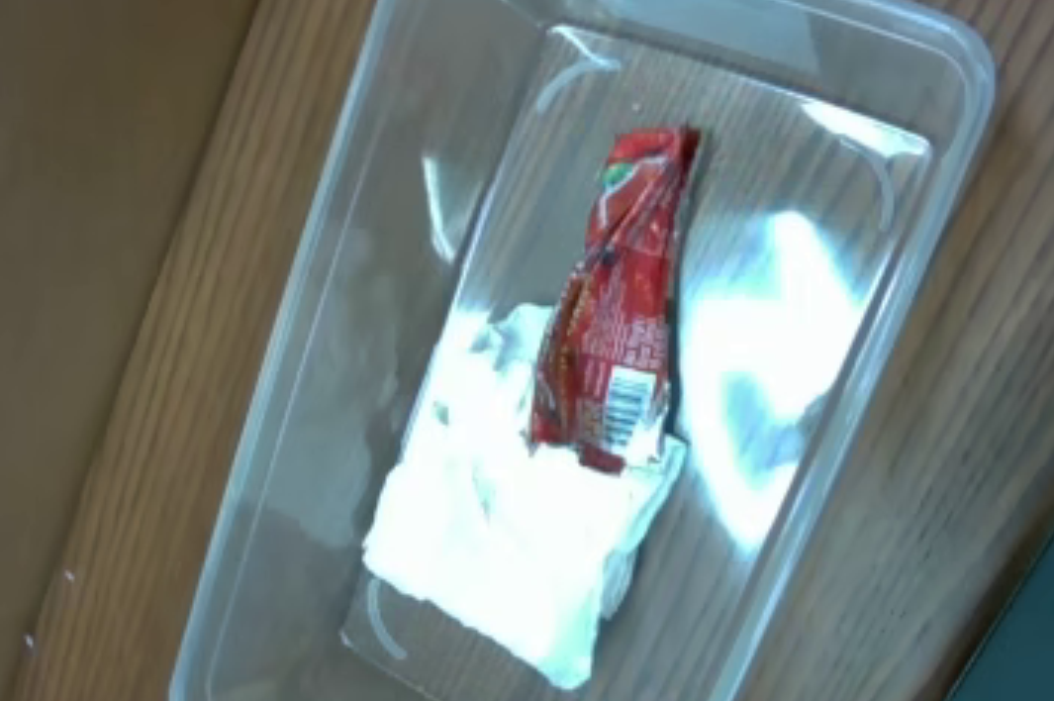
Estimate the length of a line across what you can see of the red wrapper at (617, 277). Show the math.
Physical size: about 12.8 cm
Endpoints: (594, 466), (636, 133)
Size in pixels = sqrt((636 - 594)^2 + (466 - 133)^2) = 336 px
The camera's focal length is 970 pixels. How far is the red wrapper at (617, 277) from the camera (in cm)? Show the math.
Depth = focal length * physical size / size in pixels = 970 * 12.8 / 336 = 37.0 cm
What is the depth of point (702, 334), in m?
0.376
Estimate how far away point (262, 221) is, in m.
0.452
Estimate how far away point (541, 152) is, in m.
0.395
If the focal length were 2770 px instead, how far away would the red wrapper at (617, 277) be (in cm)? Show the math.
Depth = focal length * physical size / size in pixels = 2770 * 12.8 / 336 = 105.5 cm
